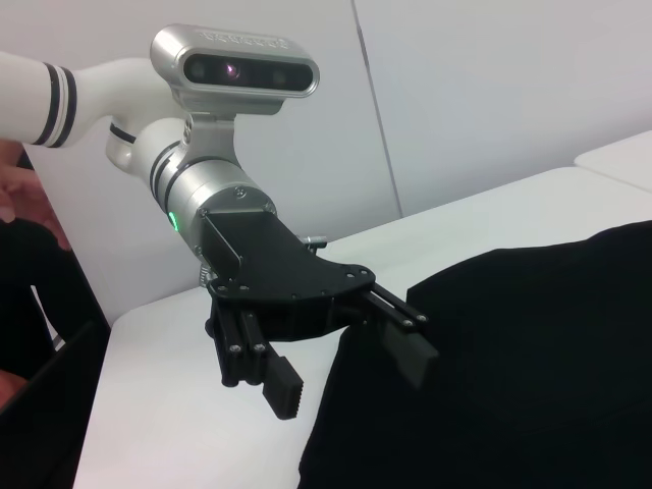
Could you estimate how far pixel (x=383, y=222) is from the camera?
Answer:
Around 841 mm
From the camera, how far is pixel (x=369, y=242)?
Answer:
Around 731 mm
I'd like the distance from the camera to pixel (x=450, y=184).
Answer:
Around 840 mm
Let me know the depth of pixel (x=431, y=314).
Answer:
Around 540 mm
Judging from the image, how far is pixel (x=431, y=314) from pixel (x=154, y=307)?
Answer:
Around 354 mm
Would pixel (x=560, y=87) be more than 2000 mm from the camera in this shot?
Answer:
No
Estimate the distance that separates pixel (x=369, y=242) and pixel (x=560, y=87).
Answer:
Around 333 mm
